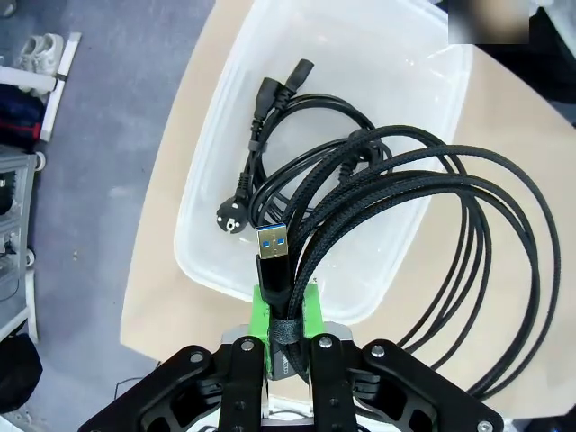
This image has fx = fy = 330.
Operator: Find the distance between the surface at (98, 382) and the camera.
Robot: about 144.2 cm
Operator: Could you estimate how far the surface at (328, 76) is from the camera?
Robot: about 35.7 cm
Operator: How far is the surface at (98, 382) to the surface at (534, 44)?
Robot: about 217.6 cm
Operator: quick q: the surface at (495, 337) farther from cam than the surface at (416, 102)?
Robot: yep
